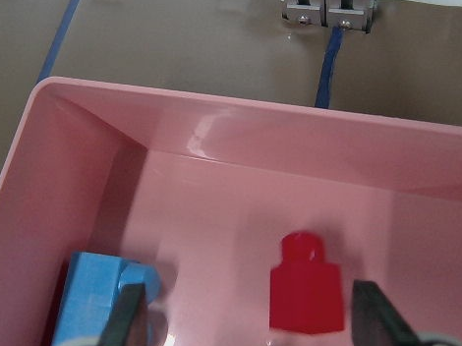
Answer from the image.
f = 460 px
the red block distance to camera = 28.4cm.
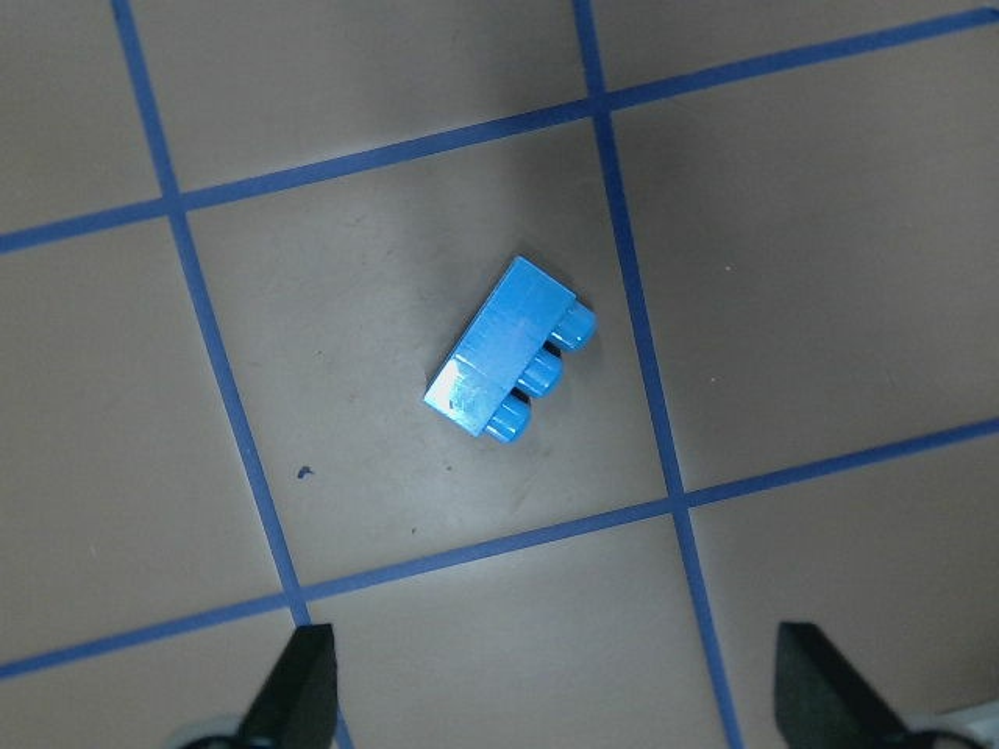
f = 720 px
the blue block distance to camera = 38.4cm.
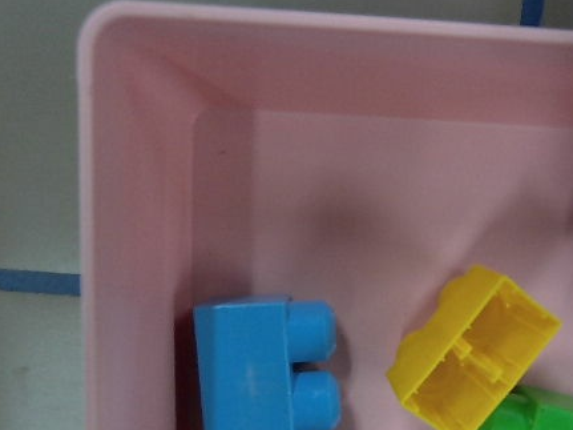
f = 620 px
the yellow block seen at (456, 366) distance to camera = 27.3cm.
